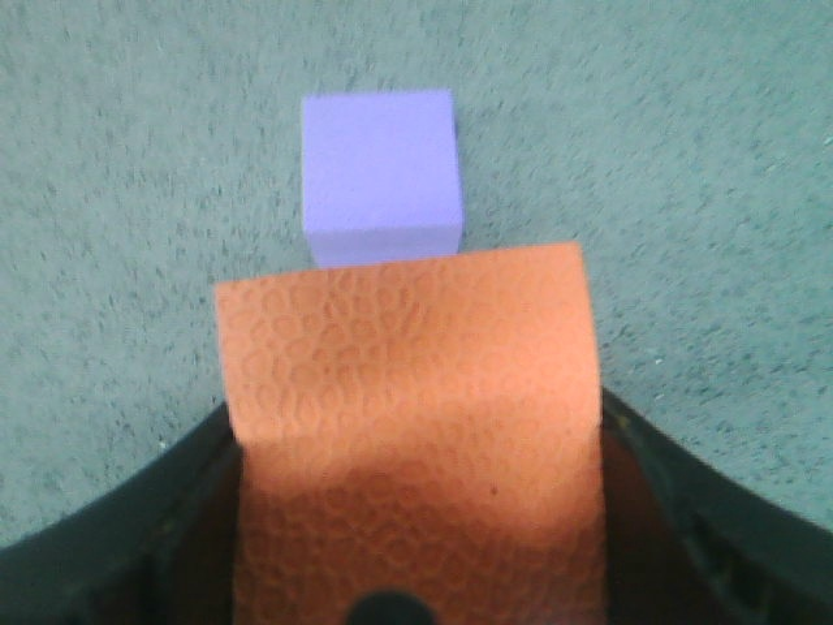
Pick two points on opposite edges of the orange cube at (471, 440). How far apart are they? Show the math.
Actual size ≈ 5.6 cm
Opposite edges: (243, 453), (600, 433)
Size in the image = √((600 − 243)² + (453 − 433)²) = 358 px
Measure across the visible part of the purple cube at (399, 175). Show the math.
Actual size ≈ 6.0 cm
Opposite edges: (303, 182), (460, 171)
Size in the image = √((460 − 303)² + (182 − 171)²) = 157 px
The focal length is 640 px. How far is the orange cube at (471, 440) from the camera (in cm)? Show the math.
Distance from the camera = focal length × actual size ÷ size in the image = 640 × 5.6 ÷ 358 = 10.0 cm
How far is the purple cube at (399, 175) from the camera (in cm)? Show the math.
Distance from the camera = focal length × actual size ÷ size in the image = 640 × 6.0 ÷ 157 = 24.5 cm
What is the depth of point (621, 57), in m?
0.332
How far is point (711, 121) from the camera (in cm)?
32.0
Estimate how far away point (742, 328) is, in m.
0.287
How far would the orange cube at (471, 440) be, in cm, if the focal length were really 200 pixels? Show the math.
Distance from the camera = focal length × actual size ÷ size in the image = 200 × 5.6 ÷ 358 = 3.1 cm
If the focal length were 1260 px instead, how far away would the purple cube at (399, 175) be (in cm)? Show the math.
Distance from the camera = focal length × actual size ÷ size in the image = 1260 × 6.0 ÷ 157 = 48.2 cm
